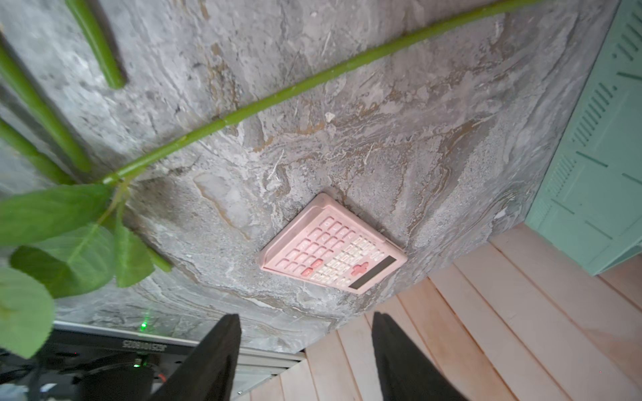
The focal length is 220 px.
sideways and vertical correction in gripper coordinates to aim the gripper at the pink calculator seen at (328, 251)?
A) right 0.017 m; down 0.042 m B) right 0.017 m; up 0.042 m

A)

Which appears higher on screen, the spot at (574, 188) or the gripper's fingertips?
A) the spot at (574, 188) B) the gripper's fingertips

A)

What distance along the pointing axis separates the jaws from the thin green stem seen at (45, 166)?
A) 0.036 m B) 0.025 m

A)

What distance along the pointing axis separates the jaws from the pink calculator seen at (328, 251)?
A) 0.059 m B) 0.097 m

B)

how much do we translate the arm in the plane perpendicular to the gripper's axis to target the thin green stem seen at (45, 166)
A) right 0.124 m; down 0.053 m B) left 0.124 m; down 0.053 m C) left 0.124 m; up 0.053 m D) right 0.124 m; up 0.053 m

C)

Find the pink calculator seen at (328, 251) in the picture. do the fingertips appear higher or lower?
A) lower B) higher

A)

